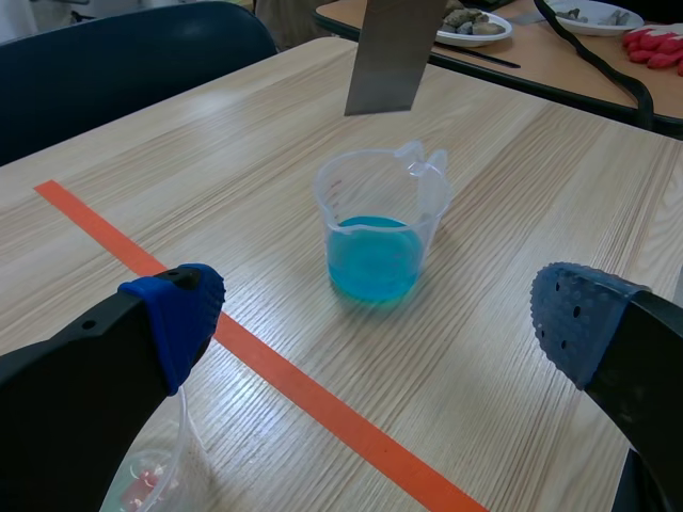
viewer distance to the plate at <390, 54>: 20.0 centimeters.
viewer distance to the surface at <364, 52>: 19.5 centimeters.
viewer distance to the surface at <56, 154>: 45.7 centimeters.
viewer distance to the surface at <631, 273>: 35.5 centimeters.
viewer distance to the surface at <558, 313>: 9.8 centimeters.
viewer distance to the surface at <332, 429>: 25.6 centimeters.
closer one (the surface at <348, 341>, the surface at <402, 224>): The surface at <348, 341>.
